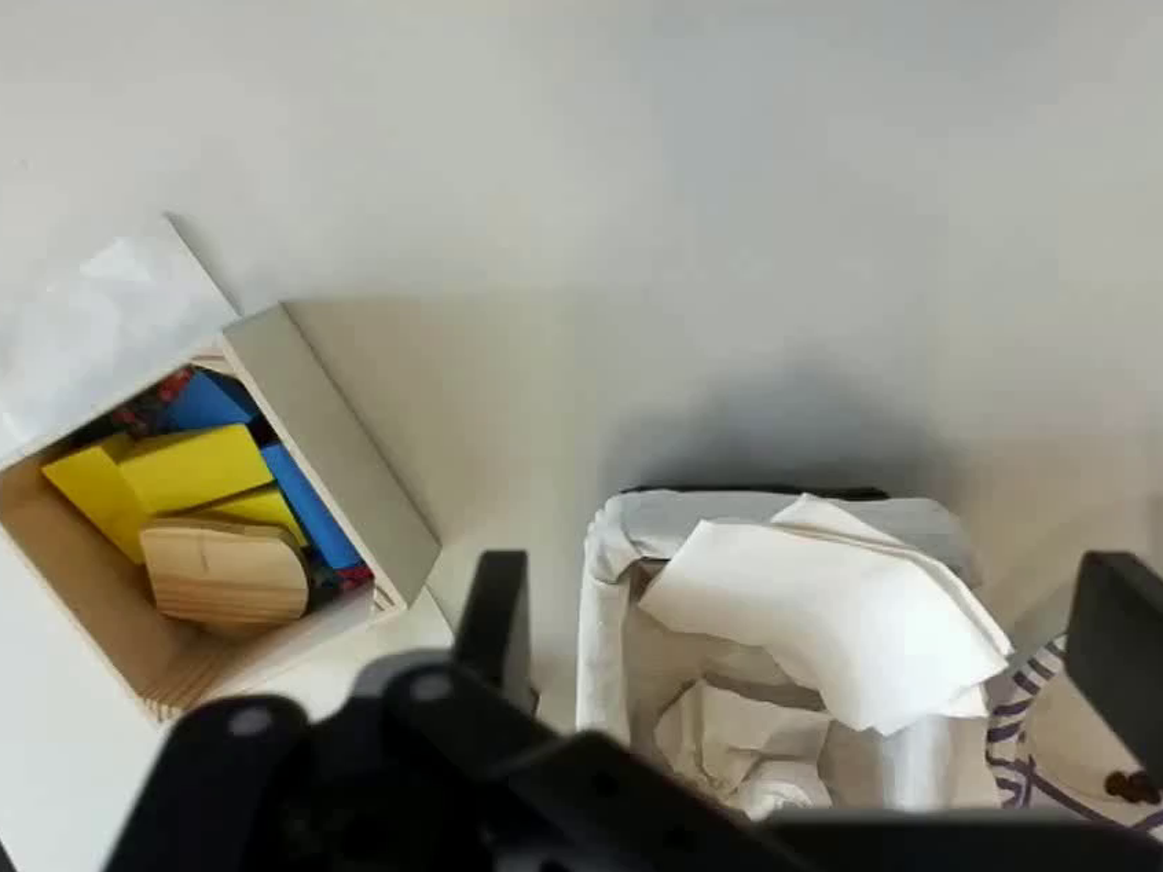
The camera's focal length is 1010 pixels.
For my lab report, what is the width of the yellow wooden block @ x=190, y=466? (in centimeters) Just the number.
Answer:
3.2
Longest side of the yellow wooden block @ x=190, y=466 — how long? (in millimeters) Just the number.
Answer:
58
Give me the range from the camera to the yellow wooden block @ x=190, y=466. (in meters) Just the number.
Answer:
0.429
